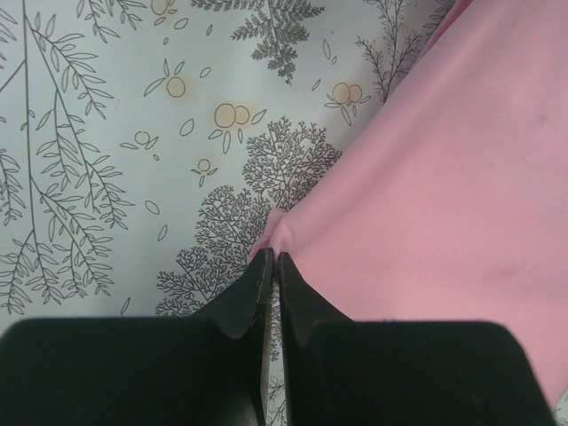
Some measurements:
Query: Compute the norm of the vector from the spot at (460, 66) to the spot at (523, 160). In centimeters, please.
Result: 6.5
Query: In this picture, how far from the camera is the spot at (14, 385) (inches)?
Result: 1.2
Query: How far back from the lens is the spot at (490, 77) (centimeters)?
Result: 17.6
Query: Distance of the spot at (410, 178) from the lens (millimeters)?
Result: 177
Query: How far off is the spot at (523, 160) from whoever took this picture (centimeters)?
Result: 18.9
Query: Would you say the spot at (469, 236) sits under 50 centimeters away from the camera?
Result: Yes.
